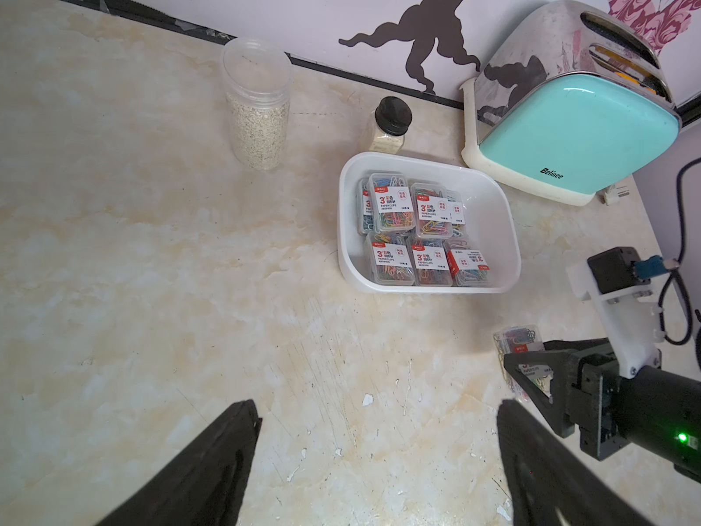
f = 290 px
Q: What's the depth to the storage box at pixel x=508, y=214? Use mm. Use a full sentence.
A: Along the camera's viewing axis, the storage box at pixel x=508, y=214 is 394 millimeters out.
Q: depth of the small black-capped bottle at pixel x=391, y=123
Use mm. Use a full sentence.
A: Relative to the camera, the small black-capped bottle at pixel x=391, y=123 sits at a depth of 325 millimeters.
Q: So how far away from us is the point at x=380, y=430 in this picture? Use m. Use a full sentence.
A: Seen from the camera, the point at x=380, y=430 lies at a depth of 0.327 meters.
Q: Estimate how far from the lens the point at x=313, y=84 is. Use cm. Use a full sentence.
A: The point at x=313, y=84 lies at roughly 44.0 centimeters from the camera.
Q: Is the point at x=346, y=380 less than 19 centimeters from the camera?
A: no
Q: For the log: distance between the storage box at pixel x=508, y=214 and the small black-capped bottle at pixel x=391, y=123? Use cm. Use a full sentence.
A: The straight-line distance between the storage box at pixel x=508, y=214 and the small black-capped bottle at pixel x=391, y=123 is 20.4 centimeters.
